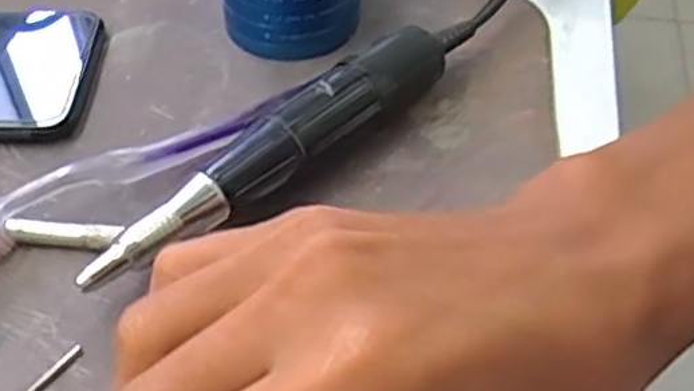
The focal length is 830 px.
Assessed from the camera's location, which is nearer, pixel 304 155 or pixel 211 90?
pixel 304 155

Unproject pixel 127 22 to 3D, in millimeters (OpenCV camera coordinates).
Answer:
(-97, -77, 358)

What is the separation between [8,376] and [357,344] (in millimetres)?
140

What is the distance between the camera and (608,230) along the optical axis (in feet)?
0.704

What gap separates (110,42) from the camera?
0.348 metres

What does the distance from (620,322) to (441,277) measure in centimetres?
4.4

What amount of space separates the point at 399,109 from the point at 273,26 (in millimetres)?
65

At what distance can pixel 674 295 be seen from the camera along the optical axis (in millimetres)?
207

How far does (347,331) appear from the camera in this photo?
0.520 feet

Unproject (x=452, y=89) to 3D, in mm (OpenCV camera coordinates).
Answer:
(41, -42, 328)

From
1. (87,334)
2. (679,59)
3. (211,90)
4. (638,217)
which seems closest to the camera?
(638,217)

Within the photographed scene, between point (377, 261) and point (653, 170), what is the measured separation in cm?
9.7

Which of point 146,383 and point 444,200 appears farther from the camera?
point 444,200

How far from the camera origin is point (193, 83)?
1.081 feet

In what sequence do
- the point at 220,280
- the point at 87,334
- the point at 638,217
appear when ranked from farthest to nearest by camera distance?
the point at 87,334
the point at 638,217
the point at 220,280

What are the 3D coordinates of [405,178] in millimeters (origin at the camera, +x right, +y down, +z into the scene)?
(20, -6, 297)

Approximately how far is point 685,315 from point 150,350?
12.7cm

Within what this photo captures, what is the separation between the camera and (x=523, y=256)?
20.0cm

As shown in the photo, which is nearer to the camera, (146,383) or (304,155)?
(146,383)

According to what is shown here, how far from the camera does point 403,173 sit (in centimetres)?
29.8

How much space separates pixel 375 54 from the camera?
11.76 inches

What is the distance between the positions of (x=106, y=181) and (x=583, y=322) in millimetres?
171

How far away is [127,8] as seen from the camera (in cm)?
36.5
